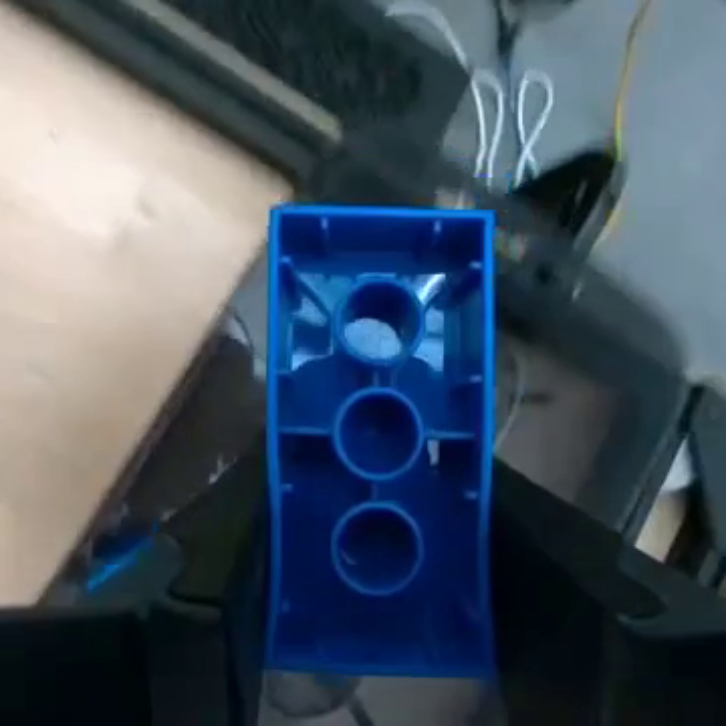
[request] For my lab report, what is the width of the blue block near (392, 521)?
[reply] approx. 3.1 centimeters
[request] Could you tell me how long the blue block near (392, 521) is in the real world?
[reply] approx. 6.5 centimeters
